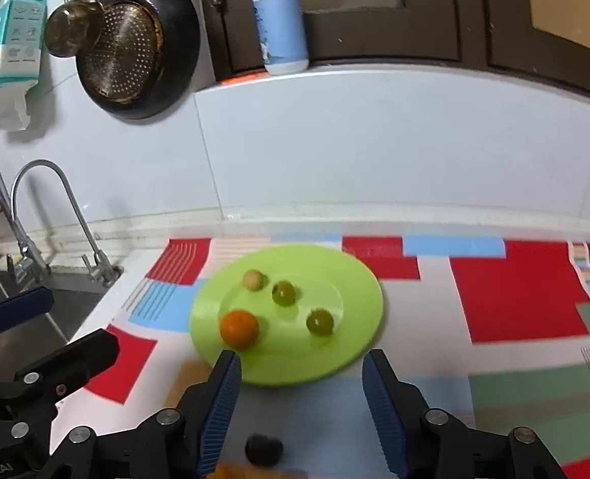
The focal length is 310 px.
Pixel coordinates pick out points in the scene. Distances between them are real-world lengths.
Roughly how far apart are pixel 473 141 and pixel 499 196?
0.300ft

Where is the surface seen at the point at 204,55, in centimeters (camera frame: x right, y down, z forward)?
(-13.4, -27.7, 39.3)

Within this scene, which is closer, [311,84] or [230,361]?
[230,361]

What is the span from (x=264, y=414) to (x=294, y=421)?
0.096 ft

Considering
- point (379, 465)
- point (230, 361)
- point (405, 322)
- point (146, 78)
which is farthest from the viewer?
point (146, 78)

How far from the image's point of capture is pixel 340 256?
0.399 metres

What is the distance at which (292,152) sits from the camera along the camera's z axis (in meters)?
0.412

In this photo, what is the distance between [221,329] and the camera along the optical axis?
30.5 centimetres

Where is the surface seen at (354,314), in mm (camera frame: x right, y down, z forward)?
(63, 79, 321)

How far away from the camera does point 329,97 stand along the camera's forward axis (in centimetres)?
36.1

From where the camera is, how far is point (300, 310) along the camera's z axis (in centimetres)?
34.8

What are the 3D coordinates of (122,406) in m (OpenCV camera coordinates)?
(-0.184, 0.169, 0.258)

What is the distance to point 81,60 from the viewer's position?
0.329 meters

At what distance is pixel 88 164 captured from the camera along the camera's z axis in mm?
480

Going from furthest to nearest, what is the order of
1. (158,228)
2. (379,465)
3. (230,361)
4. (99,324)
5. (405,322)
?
(158,228) → (99,324) → (405,322) → (379,465) → (230,361)

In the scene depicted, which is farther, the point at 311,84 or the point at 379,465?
the point at 311,84

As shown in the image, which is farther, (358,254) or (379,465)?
(358,254)

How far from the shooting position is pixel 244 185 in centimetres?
45.4

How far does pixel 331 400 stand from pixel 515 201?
1.223 ft

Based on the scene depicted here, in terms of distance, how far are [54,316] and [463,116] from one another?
71.9 centimetres

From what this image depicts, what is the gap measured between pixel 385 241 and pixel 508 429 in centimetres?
29.1

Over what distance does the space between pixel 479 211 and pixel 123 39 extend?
1.786 feet

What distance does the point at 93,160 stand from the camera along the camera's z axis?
18.69 inches
